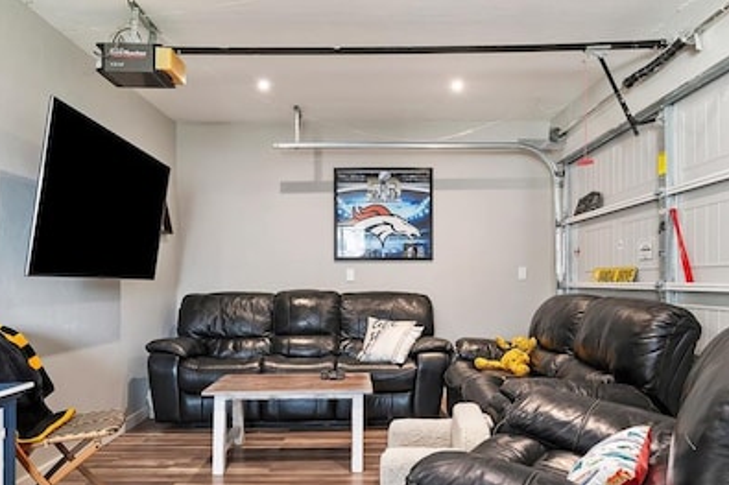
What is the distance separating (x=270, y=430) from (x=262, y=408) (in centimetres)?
17

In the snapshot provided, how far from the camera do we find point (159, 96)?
452cm

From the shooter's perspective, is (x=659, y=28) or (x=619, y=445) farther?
(x=659, y=28)

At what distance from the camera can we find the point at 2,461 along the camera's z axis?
205 cm

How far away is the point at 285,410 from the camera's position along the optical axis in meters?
4.08

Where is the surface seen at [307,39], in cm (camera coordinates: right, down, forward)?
(-34, -121, 333)

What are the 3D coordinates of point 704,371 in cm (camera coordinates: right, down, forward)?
(80, 30, 125)

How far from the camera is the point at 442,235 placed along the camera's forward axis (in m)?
5.18

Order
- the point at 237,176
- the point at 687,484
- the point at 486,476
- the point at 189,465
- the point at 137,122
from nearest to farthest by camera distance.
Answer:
the point at 687,484 < the point at 486,476 < the point at 189,465 < the point at 137,122 < the point at 237,176

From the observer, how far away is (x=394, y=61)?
3675 mm

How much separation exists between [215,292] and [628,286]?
353 cm

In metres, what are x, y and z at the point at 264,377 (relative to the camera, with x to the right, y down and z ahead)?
(-0.65, 0.89, 3.56)

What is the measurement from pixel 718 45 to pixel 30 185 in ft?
12.2

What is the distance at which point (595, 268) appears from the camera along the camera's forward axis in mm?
4230

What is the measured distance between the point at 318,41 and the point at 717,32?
7.06 ft

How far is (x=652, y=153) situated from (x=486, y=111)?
5.73 feet

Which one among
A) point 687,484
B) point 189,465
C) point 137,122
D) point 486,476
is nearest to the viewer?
point 687,484

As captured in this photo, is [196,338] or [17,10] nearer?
[17,10]

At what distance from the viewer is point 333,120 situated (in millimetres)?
5071

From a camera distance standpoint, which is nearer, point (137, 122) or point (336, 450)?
point (336, 450)

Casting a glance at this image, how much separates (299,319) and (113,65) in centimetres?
256

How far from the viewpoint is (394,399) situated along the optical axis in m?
4.13

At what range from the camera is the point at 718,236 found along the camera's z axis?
269 centimetres
